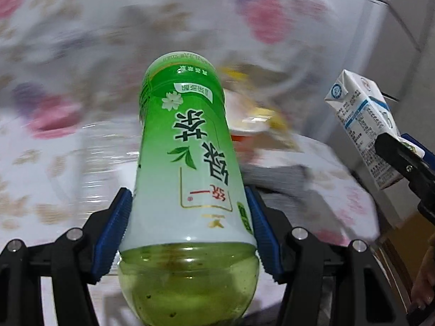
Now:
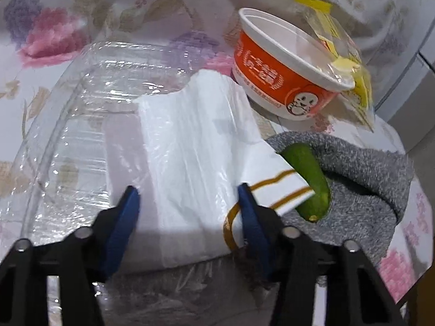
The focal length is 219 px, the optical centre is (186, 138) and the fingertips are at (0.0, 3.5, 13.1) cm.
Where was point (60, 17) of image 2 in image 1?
[59, 101]
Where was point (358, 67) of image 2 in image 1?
[270, 113]
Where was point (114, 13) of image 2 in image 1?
[98, 98]
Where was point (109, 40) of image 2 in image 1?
[97, 118]
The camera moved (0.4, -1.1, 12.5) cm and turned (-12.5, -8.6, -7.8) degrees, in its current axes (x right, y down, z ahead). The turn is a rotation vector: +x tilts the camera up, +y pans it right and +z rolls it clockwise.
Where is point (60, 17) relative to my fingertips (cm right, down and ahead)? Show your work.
Match in image 1: (59, 101)
Lens distortion: too large to triangulate
Depth ≈ 21.0 cm
Right of the camera ≈ -15.9 cm
Down from the camera ≈ -15.1 cm
Offset = (right, down, depth) − fingertips = (-15.9, -15.1, 21.0) − (0.0, 3.5, 13.1) = (-15.9, -18.6, 7.9) cm
Would the fingertips close on that exact spot? no
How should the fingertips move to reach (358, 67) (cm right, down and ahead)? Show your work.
Match in image 1: (270, 113)
Lens distortion: too large to triangulate
Depth ≈ 17.9 cm
Right of the camera ≈ 19.2 cm
Down from the camera ≈ -7.9 cm
Offset = (right, down, depth) − fingertips = (19.2, -7.9, 17.9) − (0.0, 3.5, 13.1) = (19.2, -11.4, 4.8) cm
Would the fingertips close on that exact spot? no
